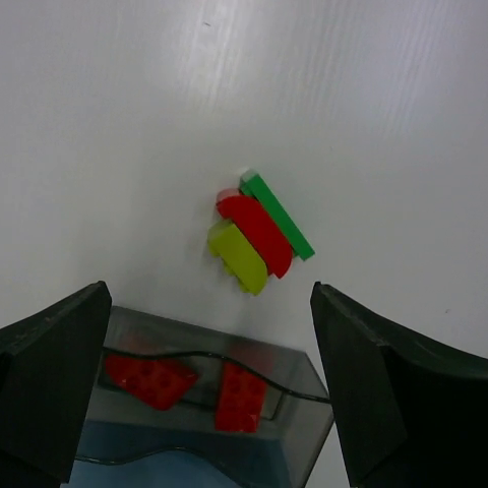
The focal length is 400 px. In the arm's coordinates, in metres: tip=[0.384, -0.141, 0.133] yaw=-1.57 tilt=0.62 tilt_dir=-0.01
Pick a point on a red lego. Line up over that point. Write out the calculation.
Red lego: at (242, 390)
Spot straight below the gripper: (215, 233)
Gap right in the image ≈ 0.017 m
Gap up in the image ≈ -0.117 m
Image right, in the arm's axes = (cos(yaw), sin(yaw)) = (cos(-1.57), sin(-1.57)) = (0.001, -1.000)
Image up, in the arm's axes = (-sin(yaw), cos(yaw)) = (1.000, 0.001)
Move = gap right * image right + gap up * image up = 0.017 * (0.001, -1.000) + (-0.117) * (1.000, 0.001) = (-0.117, -0.017) m
Target = tip + move = (0.384, -0.141) + (-0.117, -0.017) = (0.267, -0.158) m
Length of the move = sqrt((-0.117)^2 + (-0.017)^2) = 0.118 m
Lined up before the move (within 0.02 m)? 0.118 >= 0.02, so no
